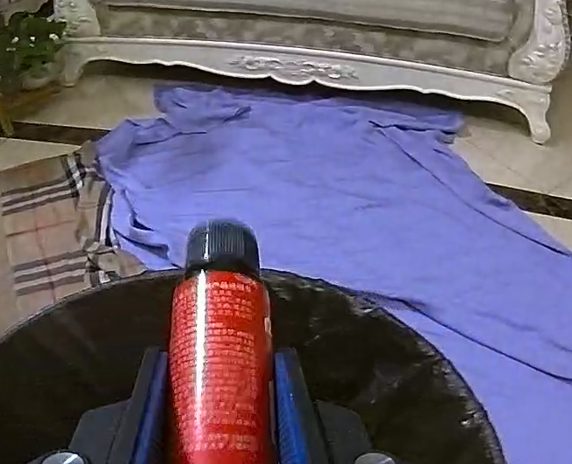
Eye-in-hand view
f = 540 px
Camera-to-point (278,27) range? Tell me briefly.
From the lens, point (278,27) is about 1.52 m away.
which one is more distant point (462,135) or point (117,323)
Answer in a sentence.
Between point (462,135) and point (117,323), the more distant from the lens is point (462,135).
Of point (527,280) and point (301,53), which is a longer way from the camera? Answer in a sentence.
Of point (527,280) and point (301,53), the one farther from the camera is point (301,53).
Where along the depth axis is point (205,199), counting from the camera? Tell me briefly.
In camera coordinates, point (205,199) has a depth of 1.25 m.
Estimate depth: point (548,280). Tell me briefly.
The photo places point (548,280) at a depth of 1.09 m.
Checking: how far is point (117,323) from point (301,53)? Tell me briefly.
The distance of point (117,323) from point (301,53) is about 1.41 m.
